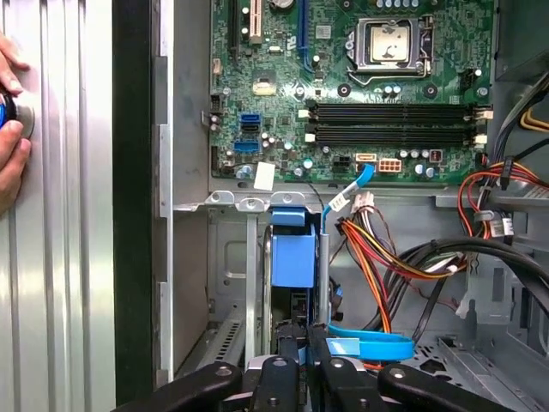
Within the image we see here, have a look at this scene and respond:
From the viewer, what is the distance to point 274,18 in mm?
308

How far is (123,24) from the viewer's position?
156mm

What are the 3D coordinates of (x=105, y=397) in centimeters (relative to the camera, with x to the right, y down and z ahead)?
(-18.1, 20.0, 35.8)

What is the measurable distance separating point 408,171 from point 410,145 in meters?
0.02

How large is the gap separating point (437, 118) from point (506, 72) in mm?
70

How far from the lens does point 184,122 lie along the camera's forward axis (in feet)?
0.84

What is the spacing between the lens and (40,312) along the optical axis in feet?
1.17

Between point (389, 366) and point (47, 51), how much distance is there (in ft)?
1.36

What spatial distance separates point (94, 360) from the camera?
14.03 inches

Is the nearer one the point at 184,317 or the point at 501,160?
the point at 184,317

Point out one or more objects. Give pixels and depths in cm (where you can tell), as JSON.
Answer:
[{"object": "disk", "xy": [295, 257], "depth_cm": 17.4}, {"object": "motherboard", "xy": [360, 78], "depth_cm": 30.5}, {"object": "flat blue data cable", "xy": [369, 347]}]

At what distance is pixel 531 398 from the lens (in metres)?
0.24

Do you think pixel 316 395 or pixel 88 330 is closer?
pixel 316 395

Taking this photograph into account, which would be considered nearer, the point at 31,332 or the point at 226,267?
the point at 226,267

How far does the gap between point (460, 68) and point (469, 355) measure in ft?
0.85

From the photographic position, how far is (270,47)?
0.31m

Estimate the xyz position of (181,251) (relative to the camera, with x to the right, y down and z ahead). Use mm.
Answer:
(-70, 31, 256)

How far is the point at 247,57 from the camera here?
0.31 metres
